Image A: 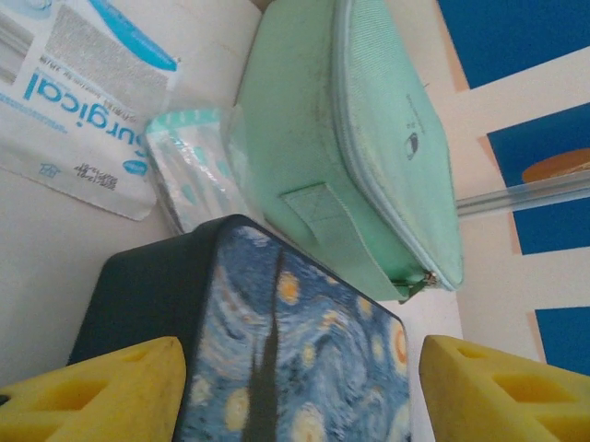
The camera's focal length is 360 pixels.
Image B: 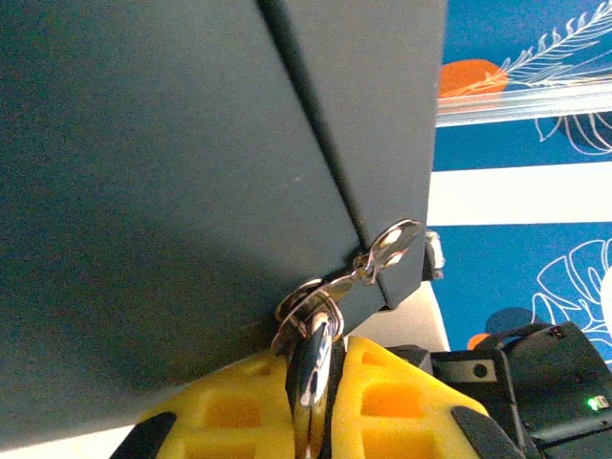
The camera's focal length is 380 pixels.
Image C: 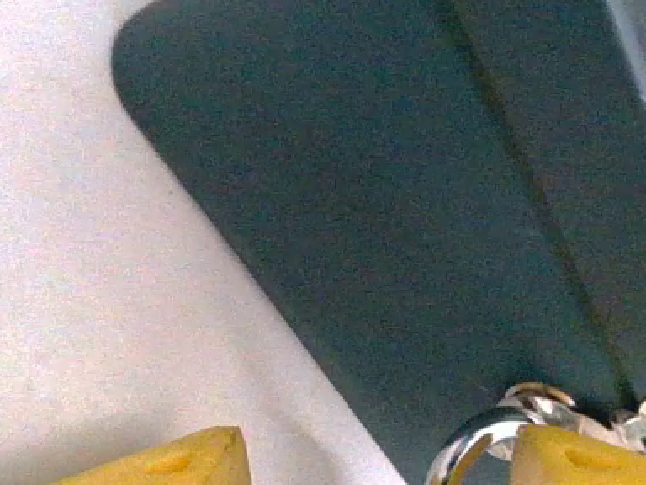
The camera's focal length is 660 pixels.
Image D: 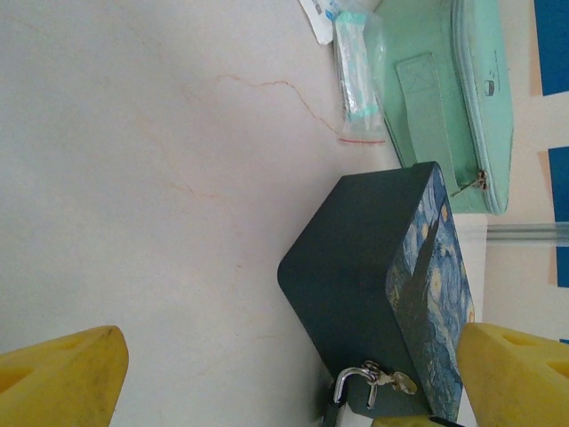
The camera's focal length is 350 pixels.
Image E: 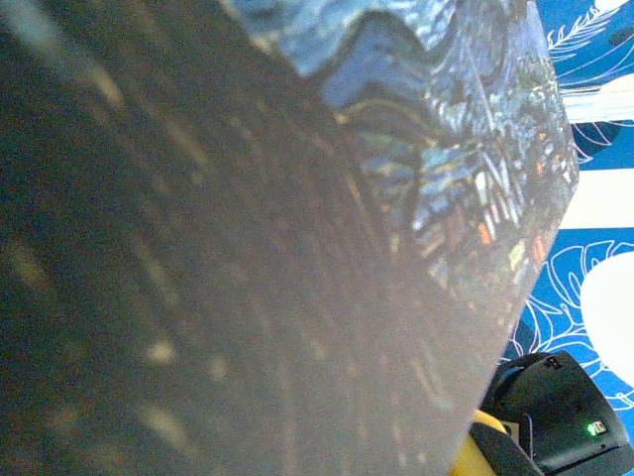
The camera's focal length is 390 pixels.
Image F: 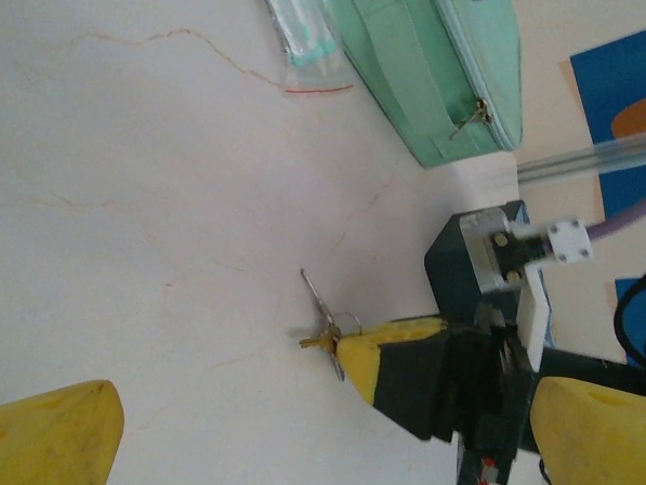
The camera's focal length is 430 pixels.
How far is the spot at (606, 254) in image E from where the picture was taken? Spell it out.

sixty-eight centimetres

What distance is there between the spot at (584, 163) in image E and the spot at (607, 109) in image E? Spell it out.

eleven centimetres

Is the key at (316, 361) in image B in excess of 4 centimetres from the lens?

yes

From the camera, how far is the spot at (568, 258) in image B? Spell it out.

sixty-five centimetres

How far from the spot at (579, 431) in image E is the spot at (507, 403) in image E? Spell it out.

four centimetres

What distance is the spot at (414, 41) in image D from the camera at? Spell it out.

thirty centimetres

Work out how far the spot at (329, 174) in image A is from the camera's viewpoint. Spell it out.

twenty-one centimetres

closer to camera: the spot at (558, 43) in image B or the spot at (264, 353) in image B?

the spot at (264, 353) in image B

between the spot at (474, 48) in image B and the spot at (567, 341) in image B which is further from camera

the spot at (474, 48) in image B

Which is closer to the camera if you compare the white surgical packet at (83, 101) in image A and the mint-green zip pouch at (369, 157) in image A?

the white surgical packet

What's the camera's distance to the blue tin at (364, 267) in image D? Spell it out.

eighteen centimetres

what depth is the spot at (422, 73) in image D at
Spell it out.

thirty-one centimetres

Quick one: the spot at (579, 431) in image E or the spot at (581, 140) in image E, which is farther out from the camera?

the spot at (581, 140) in image E

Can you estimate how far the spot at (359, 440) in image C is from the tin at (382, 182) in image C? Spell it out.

seven centimetres

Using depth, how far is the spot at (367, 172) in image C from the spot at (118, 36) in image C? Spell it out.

five centimetres

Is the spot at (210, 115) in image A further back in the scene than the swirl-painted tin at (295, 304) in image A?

yes

